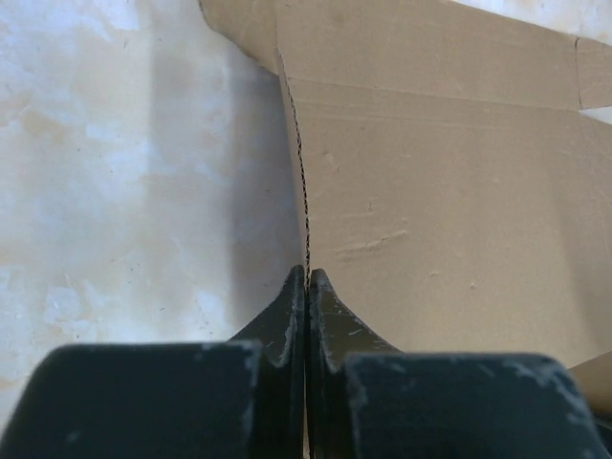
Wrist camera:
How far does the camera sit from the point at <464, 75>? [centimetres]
24.2 cm
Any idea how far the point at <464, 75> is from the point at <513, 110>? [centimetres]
5.1 cm
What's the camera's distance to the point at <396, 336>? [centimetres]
22.4 cm
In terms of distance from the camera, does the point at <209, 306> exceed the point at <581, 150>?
no
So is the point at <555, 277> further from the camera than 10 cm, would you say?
yes
